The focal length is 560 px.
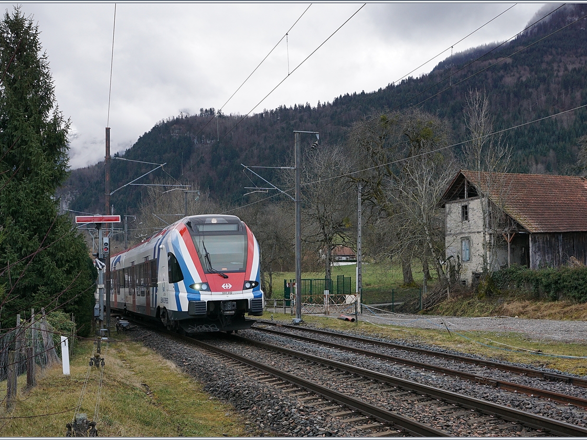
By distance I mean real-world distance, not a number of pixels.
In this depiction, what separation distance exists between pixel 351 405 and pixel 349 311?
2458cm

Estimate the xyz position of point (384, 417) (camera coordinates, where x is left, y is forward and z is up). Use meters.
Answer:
(-1.23, 7.56, -2.65)

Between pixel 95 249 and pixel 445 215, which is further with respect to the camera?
pixel 445 215

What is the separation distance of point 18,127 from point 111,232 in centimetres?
2112

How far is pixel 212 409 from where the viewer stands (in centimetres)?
919

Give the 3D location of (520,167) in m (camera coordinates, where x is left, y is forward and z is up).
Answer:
(-31.37, 77.97, 7.34)

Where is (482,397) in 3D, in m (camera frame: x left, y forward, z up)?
(-3.00, 8.95, -2.82)

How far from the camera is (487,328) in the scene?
22035 millimetres

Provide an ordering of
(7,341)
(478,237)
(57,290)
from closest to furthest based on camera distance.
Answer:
(7,341) → (57,290) → (478,237)

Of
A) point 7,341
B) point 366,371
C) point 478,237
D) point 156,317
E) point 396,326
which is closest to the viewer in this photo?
point 7,341

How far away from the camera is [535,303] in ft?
94.7

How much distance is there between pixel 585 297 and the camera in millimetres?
26787

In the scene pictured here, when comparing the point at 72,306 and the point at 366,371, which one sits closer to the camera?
the point at 366,371

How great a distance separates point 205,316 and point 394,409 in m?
8.80

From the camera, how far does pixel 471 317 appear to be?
3034 cm

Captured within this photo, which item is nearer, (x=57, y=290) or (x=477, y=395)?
(x=477, y=395)

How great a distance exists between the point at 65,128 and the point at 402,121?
3361 centimetres

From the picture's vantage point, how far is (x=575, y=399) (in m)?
8.32

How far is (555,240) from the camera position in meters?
33.3

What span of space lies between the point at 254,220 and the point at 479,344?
36014mm

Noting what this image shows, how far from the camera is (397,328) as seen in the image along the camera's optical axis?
21.7 meters

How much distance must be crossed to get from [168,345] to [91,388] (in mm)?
7606

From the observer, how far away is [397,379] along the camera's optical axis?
9.87 m
